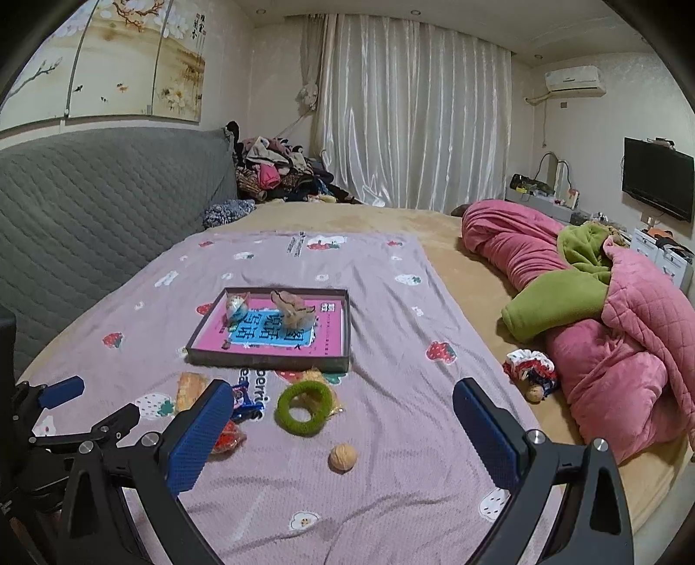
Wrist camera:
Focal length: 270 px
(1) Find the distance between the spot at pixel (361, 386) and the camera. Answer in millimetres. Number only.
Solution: 414
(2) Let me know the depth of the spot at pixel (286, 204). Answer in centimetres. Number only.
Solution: 168
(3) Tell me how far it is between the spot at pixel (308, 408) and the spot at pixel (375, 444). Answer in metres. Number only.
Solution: 0.11
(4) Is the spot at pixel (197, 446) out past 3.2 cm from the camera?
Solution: yes
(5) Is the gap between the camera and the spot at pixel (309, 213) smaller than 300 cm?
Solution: yes
